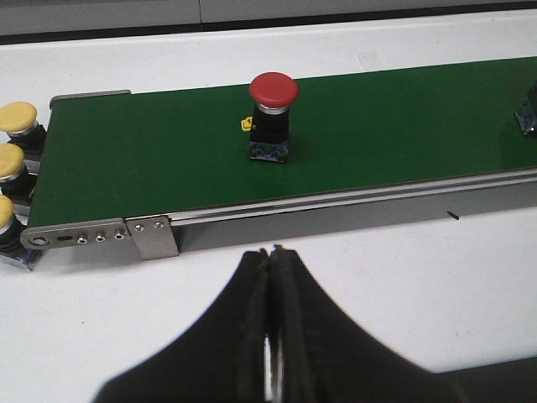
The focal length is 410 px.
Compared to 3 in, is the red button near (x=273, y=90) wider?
No

